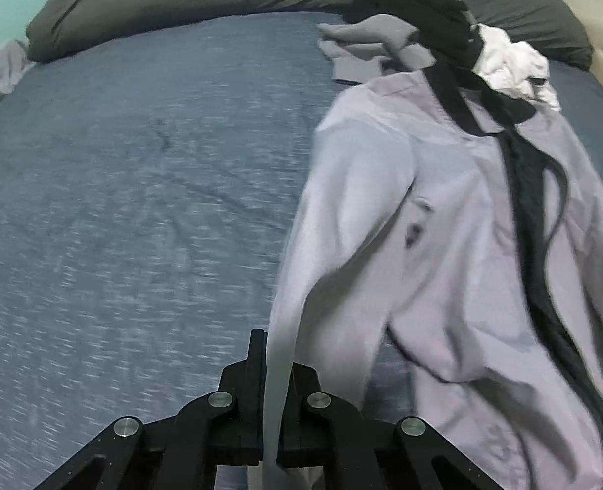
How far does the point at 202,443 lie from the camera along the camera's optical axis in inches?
2.30

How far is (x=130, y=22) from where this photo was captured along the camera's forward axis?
0.492 m

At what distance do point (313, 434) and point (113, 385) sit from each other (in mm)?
179

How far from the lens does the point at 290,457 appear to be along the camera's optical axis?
0.213 ft

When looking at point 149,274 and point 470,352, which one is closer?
point 470,352

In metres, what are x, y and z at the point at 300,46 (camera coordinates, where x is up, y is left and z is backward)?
(0.337, -0.008, -0.442)

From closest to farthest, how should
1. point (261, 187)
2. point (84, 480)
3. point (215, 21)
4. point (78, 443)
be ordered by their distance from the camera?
point (84, 480) < point (78, 443) < point (261, 187) < point (215, 21)

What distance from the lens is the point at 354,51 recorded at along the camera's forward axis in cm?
41.0

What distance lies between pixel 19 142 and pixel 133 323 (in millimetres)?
474

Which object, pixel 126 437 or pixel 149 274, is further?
pixel 149 274

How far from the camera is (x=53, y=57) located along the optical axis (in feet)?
1.654

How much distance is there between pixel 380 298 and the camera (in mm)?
193

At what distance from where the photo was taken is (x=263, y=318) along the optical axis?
0.207 m

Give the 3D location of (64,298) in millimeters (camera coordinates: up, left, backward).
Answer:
(-45, 206, -205)

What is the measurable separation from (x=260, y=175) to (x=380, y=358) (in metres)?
0.189

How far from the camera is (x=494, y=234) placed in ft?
0.728

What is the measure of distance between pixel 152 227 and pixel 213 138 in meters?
0.125

